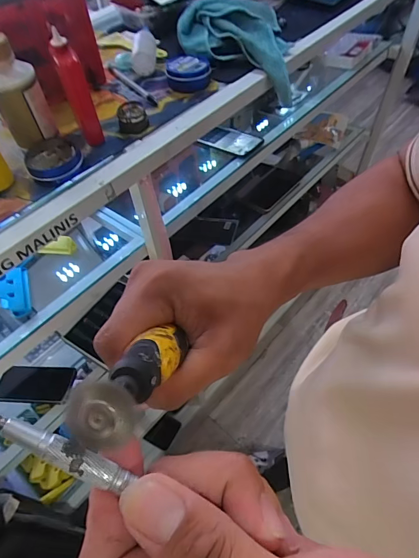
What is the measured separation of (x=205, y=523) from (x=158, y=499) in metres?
0.017

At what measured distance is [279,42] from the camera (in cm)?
57.0

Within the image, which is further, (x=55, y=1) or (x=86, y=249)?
(x=86, y=249)

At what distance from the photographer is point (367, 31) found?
986 millimetres

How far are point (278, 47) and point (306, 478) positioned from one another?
0.575m

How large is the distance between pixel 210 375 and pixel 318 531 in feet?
0.546

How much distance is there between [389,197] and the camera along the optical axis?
0.327 metres

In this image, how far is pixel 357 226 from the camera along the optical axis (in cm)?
31.3

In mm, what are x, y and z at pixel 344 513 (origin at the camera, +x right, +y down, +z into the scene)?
(89, 154, 241)

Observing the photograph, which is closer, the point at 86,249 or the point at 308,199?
the point at 86,249

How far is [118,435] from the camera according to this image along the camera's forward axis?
0.401 ft

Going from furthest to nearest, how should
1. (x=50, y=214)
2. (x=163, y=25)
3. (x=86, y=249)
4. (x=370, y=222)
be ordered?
(x=86, y=249)
(x=163, y=25)
(x=50, y=214)
(x=370, y=222)

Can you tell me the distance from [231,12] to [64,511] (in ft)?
3.453

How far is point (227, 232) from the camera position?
0.958 meters

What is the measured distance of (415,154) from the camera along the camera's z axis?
312 mm

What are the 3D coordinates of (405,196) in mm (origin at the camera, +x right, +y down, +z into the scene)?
(173, -73, 325)

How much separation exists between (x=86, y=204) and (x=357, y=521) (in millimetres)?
379

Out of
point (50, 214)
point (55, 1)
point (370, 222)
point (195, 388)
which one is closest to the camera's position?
point (195, 388)

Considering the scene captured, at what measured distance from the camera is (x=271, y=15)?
1.890 ft

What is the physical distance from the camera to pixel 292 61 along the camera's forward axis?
582 millimetres

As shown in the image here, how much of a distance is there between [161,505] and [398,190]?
1.038 feet

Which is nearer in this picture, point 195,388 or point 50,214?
point 195,388

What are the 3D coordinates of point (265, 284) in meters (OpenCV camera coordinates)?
(0.038, 0.004, 0.251)
